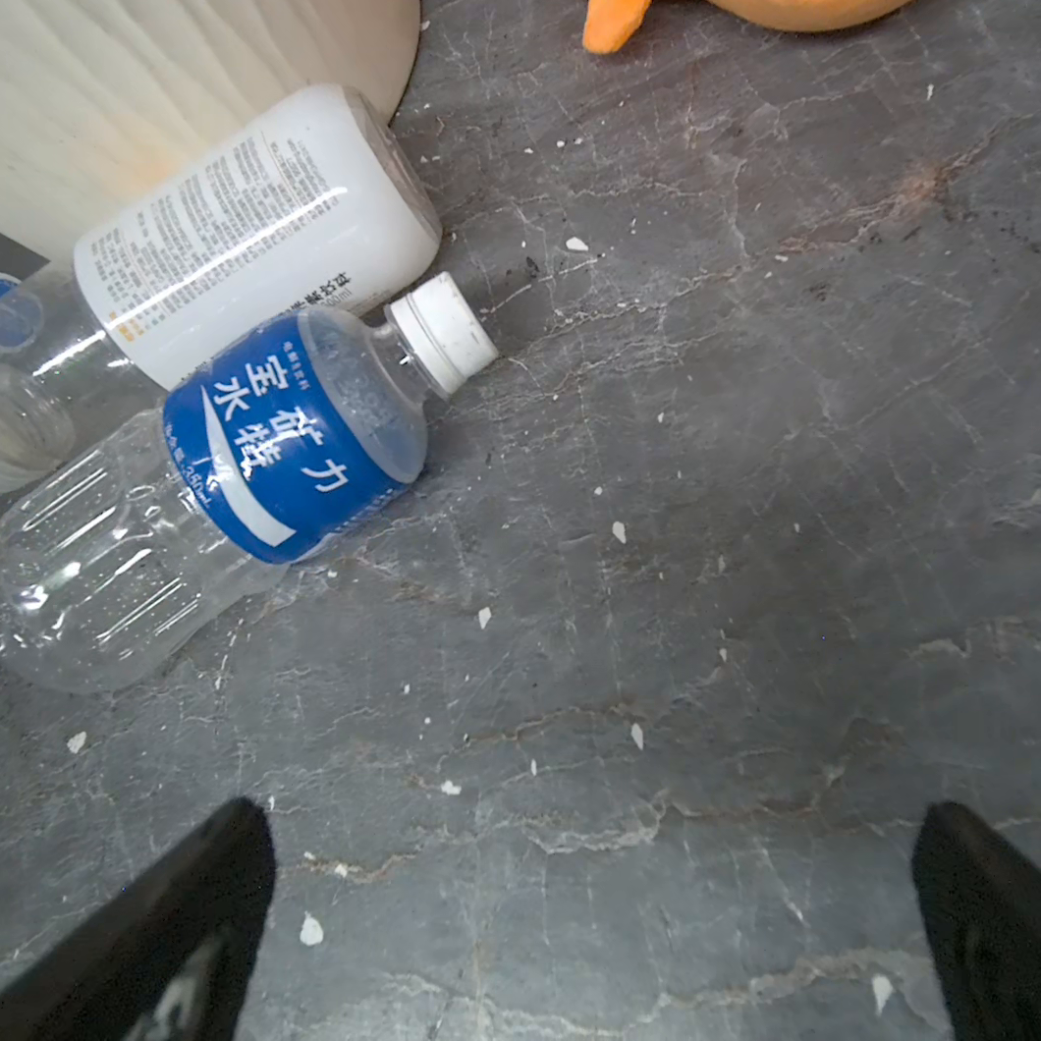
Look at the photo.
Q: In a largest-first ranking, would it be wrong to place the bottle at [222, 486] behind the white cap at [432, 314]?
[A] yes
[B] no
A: A
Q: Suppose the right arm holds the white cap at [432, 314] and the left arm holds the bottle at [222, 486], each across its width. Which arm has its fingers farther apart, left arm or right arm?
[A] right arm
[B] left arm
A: B
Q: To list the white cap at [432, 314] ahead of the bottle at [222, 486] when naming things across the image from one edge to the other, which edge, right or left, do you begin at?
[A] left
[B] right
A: B
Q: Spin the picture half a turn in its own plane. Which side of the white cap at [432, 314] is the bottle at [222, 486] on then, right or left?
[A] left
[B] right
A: B
